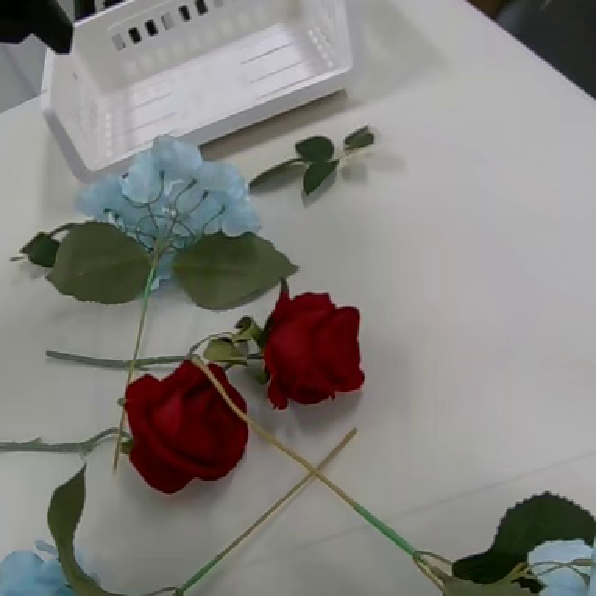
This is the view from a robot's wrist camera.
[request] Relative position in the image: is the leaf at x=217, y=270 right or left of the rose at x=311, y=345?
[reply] left
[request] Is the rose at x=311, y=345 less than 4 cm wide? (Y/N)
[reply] N
